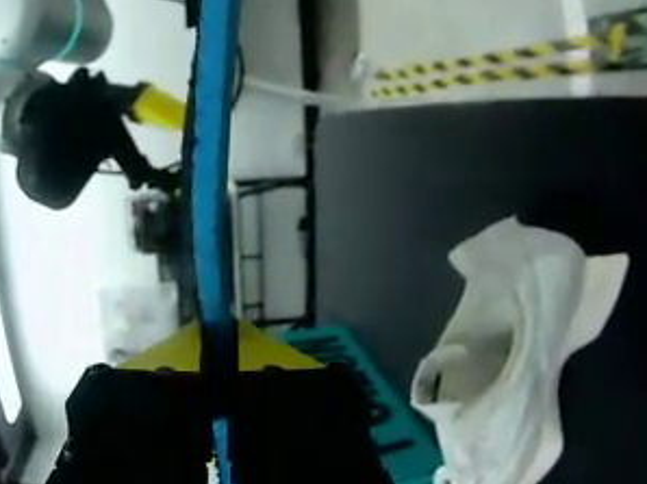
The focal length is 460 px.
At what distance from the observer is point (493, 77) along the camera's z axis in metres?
1.45

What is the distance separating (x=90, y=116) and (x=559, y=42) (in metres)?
1.27

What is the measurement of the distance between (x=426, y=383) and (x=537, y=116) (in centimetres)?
22.4

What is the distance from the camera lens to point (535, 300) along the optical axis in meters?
0.27

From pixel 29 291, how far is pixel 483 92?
3271 mm

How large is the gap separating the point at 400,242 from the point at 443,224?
11.5cm

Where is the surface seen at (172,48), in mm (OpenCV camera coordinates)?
(-1001, -1299, 2779)

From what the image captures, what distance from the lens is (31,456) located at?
3.10m

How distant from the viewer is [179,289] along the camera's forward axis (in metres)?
2.89

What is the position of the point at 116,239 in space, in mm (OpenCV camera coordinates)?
(-1453, 19, 3023)

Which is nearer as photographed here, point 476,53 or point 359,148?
point 359,148

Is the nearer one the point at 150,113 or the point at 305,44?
the point at 150,113

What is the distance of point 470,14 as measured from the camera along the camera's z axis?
58.49 inches

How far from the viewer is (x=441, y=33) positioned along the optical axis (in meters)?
1.69

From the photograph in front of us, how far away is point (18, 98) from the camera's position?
1.124ft

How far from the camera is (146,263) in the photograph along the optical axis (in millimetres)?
3123

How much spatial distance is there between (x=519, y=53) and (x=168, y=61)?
2.36m

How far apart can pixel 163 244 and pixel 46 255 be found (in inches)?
40.33

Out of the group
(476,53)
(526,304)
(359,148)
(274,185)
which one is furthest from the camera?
(274,185)

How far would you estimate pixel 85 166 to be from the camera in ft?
1.15

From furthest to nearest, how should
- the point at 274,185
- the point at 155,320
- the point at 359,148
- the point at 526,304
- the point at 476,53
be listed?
the point at 274,185, the point at 155,320, the point at 476,53, the point at 359,148, the point at 526,304

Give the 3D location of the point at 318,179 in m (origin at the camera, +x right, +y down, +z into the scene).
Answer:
(-0.011, -0.131, 0.958)
